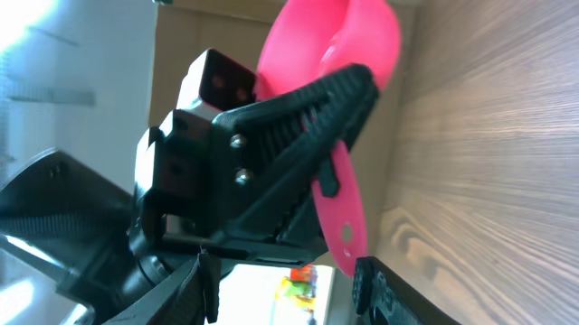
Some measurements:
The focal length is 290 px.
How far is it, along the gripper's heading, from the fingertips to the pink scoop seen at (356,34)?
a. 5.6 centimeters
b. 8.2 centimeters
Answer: b.
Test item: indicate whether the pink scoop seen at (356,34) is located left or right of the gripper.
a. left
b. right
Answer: b.
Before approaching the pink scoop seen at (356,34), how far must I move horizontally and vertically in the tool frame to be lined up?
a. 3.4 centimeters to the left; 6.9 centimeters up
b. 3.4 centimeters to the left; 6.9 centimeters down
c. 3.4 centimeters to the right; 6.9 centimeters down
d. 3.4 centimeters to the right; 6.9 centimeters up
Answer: d.
